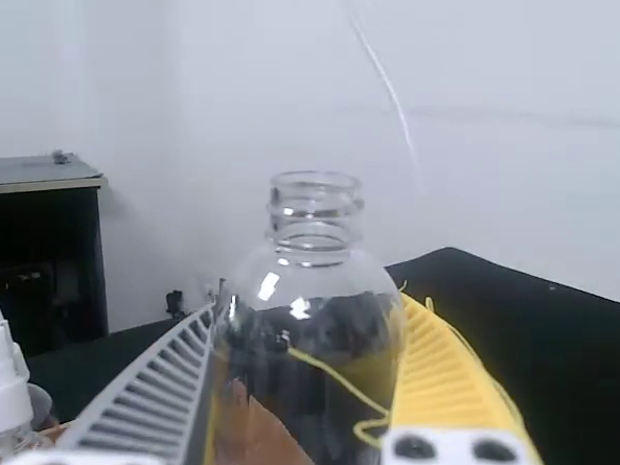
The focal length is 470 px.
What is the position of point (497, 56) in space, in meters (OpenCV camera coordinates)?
(0.273, -0.257, 0.697)

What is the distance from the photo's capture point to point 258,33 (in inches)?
43.41

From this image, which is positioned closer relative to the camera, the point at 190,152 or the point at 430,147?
the point at 430,147

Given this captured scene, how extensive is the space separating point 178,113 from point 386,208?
2.702 ft

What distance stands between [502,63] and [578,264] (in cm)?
30.3

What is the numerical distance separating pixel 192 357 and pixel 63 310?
1.895m

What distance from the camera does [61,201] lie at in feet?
5.359

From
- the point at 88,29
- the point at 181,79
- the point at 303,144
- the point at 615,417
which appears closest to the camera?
the point at 615,417

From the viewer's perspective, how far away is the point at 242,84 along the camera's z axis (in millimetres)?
1178

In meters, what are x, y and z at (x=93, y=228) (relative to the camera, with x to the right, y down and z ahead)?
(-0.779, -0.015, 1.707)

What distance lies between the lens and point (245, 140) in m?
1.204

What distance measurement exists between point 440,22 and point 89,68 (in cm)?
144.1

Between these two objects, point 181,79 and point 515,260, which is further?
point 181,79

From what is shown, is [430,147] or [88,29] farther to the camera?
[88,29]

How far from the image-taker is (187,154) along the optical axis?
142.4 centimetres

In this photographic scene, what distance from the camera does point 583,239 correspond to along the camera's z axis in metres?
0.637

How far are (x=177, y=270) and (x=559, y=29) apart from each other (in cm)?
128.6

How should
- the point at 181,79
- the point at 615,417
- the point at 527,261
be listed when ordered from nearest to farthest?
the point at 615,417 < the point at 527,261 < the point at 181,79

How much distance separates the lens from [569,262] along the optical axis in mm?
654

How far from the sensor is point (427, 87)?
791mm

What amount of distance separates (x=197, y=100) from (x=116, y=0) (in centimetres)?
52.1

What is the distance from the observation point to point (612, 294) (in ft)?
2.019

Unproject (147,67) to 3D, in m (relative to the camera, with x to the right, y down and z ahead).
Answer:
(-0.513, -0.523, 1.493)
